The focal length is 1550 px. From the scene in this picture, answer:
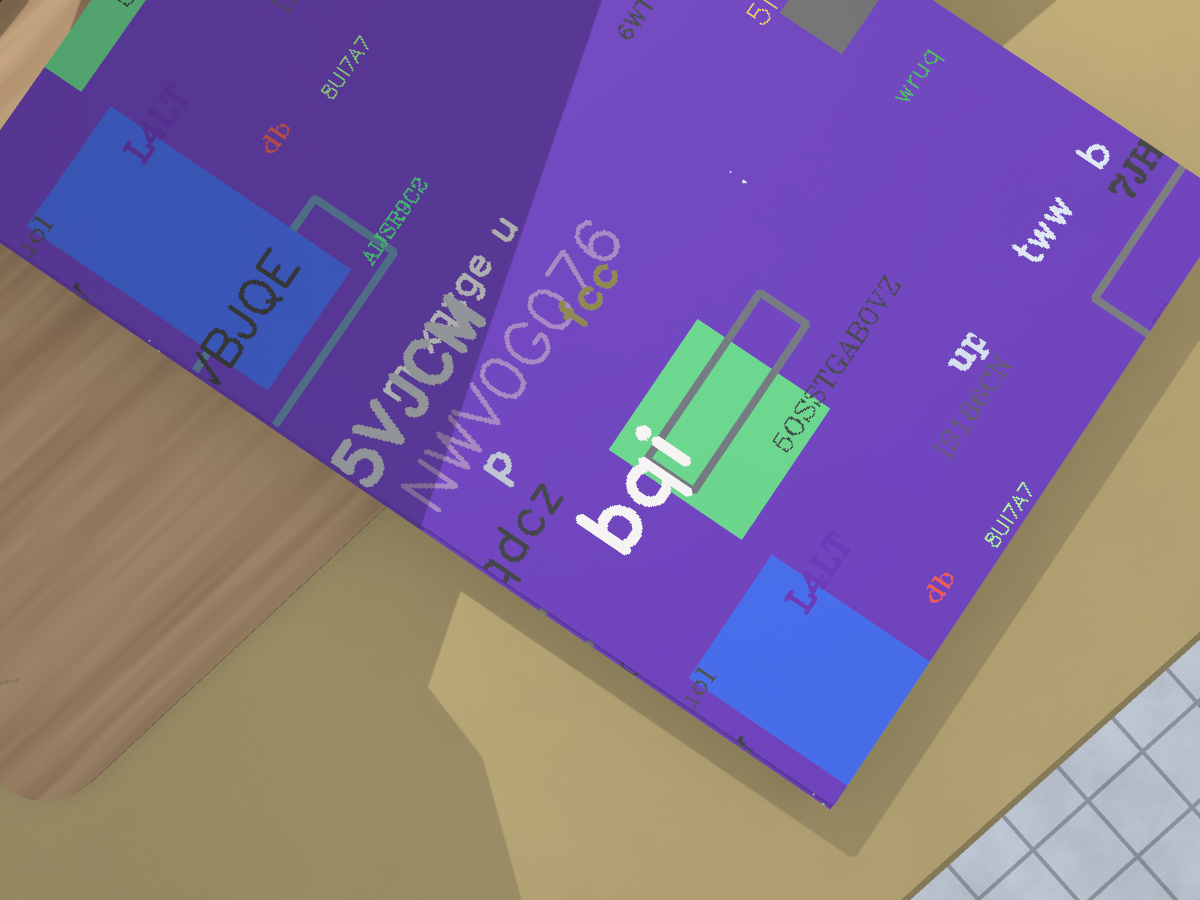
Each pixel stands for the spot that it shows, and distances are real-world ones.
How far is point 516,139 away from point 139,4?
0.087m

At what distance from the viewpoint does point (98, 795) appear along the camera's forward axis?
0.345 meters

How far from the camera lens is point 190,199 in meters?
0.332

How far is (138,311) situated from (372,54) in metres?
0.075

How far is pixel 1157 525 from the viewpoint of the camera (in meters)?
0.348

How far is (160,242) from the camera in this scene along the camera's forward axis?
33.2 cm

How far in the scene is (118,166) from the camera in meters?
0.332

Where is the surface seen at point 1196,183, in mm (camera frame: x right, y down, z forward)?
(128, -57, 332)

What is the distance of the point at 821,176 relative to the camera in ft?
1.090

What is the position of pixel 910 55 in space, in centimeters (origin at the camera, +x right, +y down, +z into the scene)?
(6.7, -8.5, 33.3)

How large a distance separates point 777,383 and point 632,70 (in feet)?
0.244

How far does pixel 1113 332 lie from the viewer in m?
0.331

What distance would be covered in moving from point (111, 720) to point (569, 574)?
0.358ft

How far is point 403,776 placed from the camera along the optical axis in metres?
0.346

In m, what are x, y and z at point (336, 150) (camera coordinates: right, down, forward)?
(-0.057, -0.064, 0.333)

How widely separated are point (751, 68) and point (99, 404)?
16.3 cm

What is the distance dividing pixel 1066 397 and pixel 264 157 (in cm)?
17.9

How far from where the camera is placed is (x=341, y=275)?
33.1 centimetres
